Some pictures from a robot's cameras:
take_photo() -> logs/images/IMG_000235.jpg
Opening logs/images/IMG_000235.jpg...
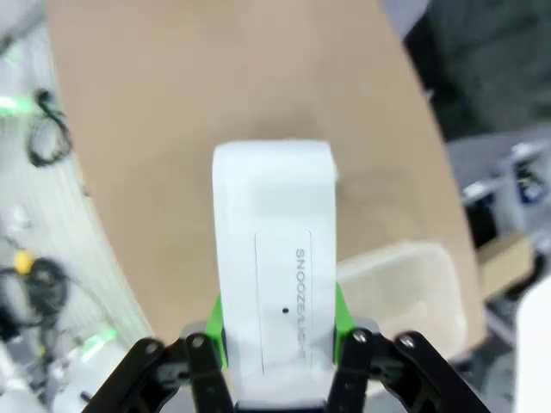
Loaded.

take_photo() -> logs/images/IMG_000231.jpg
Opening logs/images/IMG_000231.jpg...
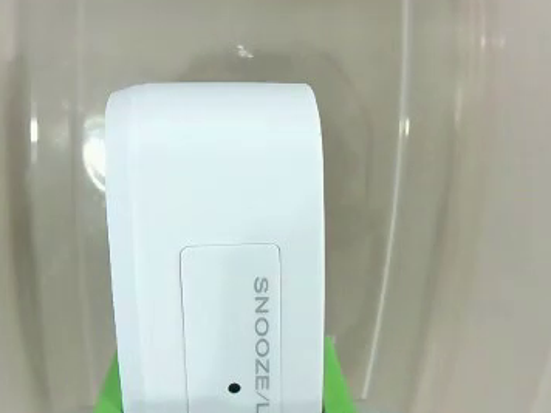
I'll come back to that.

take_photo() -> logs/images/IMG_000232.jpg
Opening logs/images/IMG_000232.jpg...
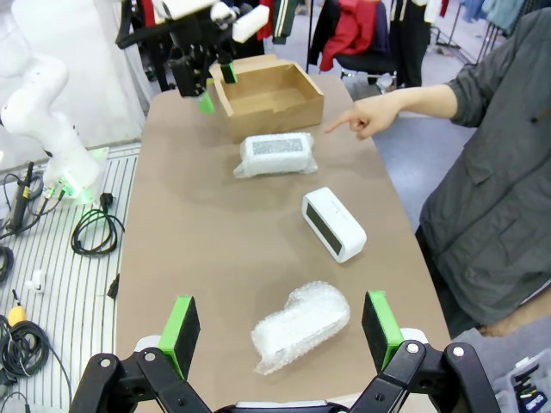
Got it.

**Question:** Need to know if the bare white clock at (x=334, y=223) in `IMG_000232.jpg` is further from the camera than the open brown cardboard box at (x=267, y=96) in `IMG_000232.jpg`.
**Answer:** No

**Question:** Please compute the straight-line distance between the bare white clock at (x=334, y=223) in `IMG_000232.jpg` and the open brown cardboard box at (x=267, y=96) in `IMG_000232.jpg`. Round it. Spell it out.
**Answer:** Fifty-one centimetres

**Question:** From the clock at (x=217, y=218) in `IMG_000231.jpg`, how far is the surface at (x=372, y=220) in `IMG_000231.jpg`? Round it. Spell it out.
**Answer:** Eleven centimetres

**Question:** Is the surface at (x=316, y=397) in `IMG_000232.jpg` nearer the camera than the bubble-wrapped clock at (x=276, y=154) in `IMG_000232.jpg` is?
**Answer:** Yes

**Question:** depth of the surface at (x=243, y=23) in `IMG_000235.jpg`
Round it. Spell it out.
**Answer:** Forty-four centimetres

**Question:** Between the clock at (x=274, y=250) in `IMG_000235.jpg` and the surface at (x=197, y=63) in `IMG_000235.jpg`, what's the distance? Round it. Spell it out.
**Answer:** Forty-five centimetres

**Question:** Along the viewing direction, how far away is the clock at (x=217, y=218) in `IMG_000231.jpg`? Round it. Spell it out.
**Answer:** Eleven centimetres

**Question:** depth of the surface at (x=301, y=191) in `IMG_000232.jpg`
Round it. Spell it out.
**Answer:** Sixty-seven centimetres

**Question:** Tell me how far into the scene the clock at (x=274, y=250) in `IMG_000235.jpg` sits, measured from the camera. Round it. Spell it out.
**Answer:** Eleven centimetres

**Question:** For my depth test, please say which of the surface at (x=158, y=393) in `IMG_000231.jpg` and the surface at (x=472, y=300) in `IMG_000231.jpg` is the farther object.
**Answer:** The surface at (x=472, y=300) in `IMG_000231.jpg`

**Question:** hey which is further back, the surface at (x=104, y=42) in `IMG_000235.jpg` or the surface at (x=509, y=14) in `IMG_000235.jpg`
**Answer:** The surface at (x=104, y=42) in `IMG_000235.jpg`

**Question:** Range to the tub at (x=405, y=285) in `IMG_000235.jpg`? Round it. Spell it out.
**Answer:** Forty-nine centimetres

